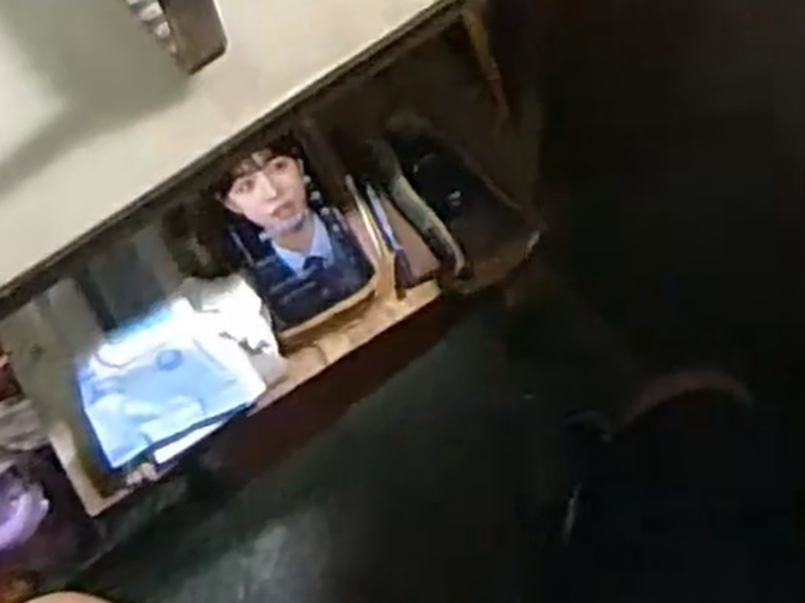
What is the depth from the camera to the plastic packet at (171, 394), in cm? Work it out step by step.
Opposite edges: (100, 450), (245, 351)
True size parallel to the image plane ≈ 11.1 cm
Size in pixels = √((245 - 100)² + (450 - 351)²) = 176 px
Focal length ≈ 970 px
Distance from the camera = focal length × true size / size in pixels = 970 × 11.1 / 176 = 61.2 cm
